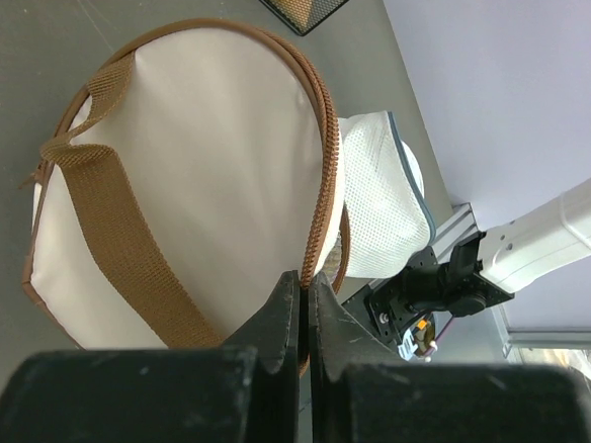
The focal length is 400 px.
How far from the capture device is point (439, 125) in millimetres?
767

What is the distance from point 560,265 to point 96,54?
1.561 ft

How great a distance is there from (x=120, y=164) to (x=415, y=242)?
352 millimetres

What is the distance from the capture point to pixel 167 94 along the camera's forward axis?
166 mm

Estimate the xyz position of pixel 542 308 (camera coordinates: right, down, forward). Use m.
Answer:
(0.490, 0.173, 0.763)

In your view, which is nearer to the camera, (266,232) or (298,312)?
(298,312)

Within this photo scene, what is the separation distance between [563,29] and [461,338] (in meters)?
0.516

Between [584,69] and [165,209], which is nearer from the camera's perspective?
[165,209]

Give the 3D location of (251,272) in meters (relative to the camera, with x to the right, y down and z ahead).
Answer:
(-0.017, 0.020, 0.152)

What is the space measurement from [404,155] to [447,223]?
1.214ft

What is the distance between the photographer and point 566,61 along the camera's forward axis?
0.608 meters

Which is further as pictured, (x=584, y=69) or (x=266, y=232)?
(x=584, y=69)

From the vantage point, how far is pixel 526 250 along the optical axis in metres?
0.398

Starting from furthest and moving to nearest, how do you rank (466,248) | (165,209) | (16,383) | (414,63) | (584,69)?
1. (414,63)
2. (584,69)
3. (466,248)
4. (165,209)
5. (16,383)

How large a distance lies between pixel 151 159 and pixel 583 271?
790mm

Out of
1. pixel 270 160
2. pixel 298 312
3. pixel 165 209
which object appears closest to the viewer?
pixel 298 312

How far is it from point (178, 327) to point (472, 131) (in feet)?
2.354

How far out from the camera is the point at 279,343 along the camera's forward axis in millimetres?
81

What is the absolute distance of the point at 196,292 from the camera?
0.164 metres

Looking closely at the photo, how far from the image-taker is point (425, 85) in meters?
0.752

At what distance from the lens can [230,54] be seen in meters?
0.151

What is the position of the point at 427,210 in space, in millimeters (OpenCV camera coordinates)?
(141, -11, 421)

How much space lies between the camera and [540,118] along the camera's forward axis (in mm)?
658
